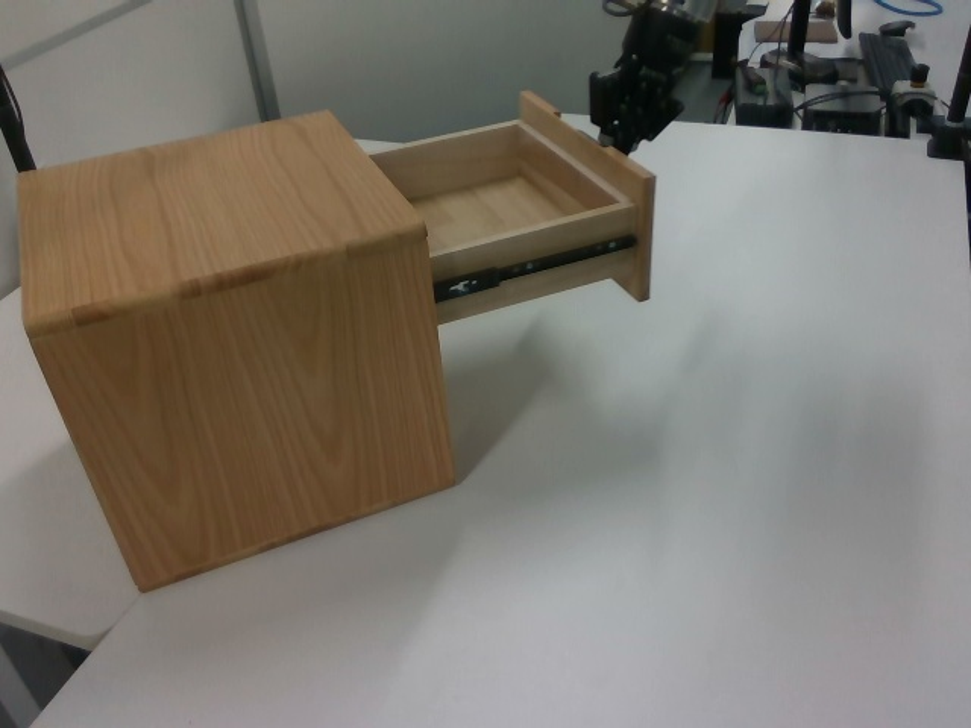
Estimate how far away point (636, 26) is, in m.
1.01
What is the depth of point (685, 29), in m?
0.99
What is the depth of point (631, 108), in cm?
103.8
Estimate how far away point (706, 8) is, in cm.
98.5
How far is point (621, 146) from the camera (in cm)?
108.1
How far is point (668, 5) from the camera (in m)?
0.99
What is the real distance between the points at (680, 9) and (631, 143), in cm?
15.4
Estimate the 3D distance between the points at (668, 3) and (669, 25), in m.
0.02
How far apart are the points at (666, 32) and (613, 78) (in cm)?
7.2
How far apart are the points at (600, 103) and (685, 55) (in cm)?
10.4
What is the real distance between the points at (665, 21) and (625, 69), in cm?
6.2
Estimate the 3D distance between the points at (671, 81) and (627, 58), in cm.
6.9
